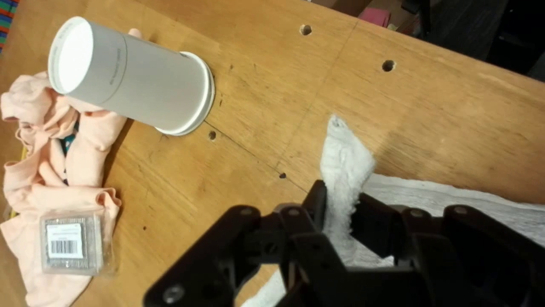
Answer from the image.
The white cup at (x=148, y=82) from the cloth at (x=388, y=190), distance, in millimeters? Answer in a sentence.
Measured point to point, the white cup at (x=148, y=82) and the cloth at (x=388, y=190) are 219 millimeters apart.
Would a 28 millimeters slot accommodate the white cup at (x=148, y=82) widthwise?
No
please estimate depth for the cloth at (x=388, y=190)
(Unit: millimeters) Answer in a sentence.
The range from the camera to the cloth at (x=388, y=190) is 226 millimeters.
